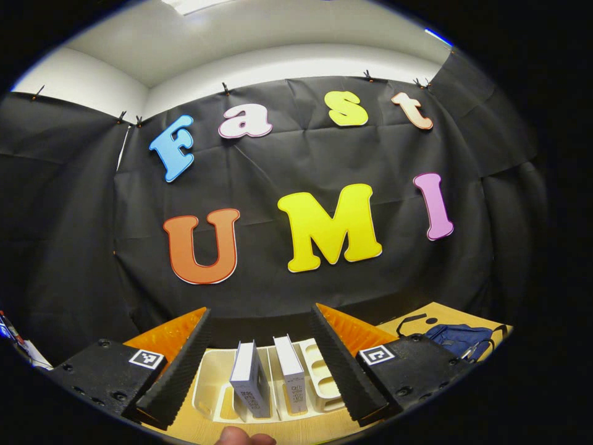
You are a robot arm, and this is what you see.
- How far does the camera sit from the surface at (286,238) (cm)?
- Its depth is about 62.8 cm.
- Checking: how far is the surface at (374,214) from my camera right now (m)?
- About 0.630 m from the camera.
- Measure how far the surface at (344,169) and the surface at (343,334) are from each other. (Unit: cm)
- Approximately 62.9 cm.
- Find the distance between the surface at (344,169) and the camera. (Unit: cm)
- About 64.7 cm from the camera.
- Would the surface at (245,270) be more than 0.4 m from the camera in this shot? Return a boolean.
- True
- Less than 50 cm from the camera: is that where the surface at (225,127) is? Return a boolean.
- False
